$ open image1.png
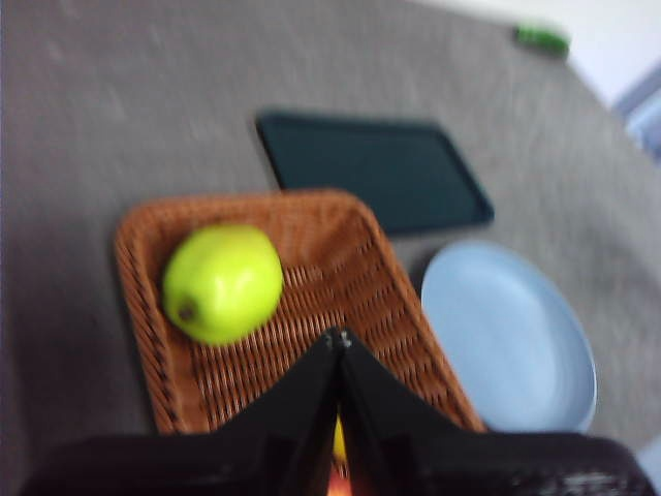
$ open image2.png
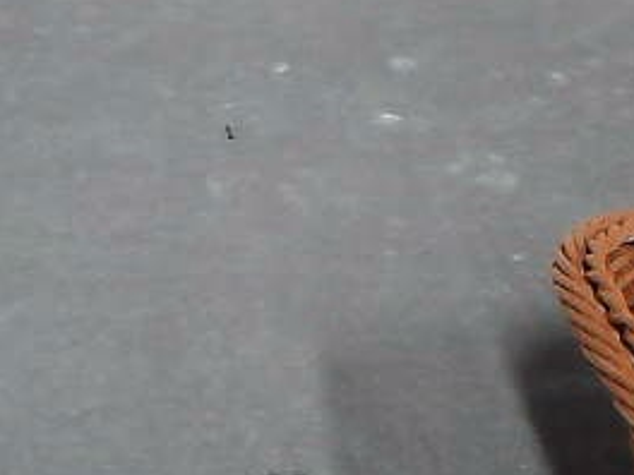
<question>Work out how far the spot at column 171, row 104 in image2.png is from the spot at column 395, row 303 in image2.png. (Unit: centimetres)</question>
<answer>20.7 cm.</answer>
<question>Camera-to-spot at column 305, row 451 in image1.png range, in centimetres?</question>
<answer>8.0 cm.</answer>
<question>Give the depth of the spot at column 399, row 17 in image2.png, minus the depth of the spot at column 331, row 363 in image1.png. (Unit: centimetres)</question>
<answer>55.0 cm.</answer>
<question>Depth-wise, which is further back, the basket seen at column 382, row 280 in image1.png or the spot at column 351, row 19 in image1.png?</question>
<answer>The spot at column 351, row 19 in image1.png.</answer>
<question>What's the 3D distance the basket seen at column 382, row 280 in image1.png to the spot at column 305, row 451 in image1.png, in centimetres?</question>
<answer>29.2 cm.</answer>
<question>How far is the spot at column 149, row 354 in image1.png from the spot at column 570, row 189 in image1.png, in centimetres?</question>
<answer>64.5 cm.</answer>
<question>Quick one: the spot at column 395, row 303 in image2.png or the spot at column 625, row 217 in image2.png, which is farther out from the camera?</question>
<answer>The spot at column 395, row 303 in image2.png.</answer>
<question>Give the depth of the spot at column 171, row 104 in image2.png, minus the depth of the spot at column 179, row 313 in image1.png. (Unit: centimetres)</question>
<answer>27.0 cm.</answer>
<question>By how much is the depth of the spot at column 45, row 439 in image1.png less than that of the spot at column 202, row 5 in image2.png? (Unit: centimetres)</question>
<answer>41.0 cm.</answer>
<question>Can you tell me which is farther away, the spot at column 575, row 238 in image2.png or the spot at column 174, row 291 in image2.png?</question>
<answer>The spot at column 174, row 291 in image2.png.</answer>
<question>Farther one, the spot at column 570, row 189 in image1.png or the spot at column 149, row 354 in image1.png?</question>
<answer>The spot at column 570, row 189 in image1.png.</answer>
